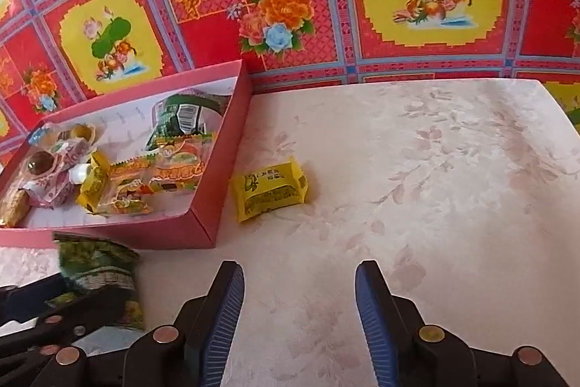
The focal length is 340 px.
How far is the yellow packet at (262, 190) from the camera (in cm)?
19.7
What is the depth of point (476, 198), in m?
0.169
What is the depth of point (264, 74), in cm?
28.9
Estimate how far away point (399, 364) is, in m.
0.069
